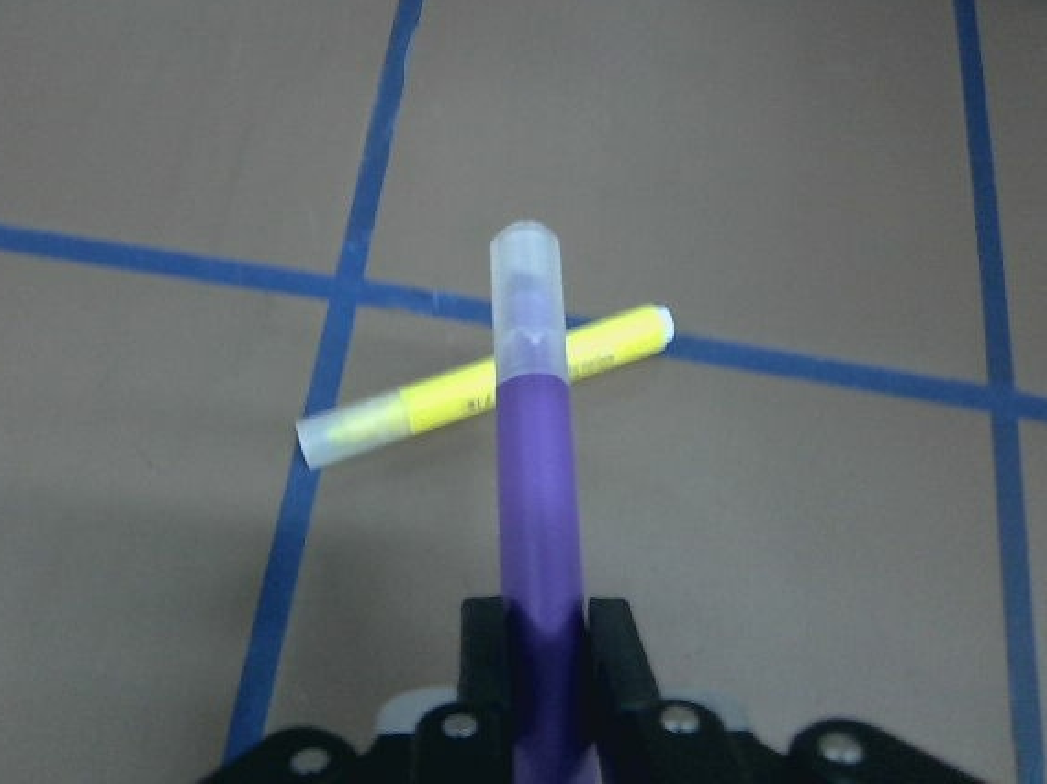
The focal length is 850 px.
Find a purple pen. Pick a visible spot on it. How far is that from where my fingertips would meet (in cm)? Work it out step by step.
Where the fingertips would meet: at (545, 652), depth ≈ 16.0 cm
Purple pen: at (537, 458), depth ≈ 15.9 cm
Ahead = object depth − fingertip depth = 15.9 − 16.0 = -0.1 cm
Right of the fingertips ≈ -0.2 cm
Down from the fingertips ≈ -3.7 cm
Total distance = √(ahead² + right² + down²) = √((-0.1)² + (-0.2)² + (-3.7)²) = 3.7 cm
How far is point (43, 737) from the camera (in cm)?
24.7
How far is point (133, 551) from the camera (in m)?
0.268
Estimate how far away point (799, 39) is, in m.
0.363
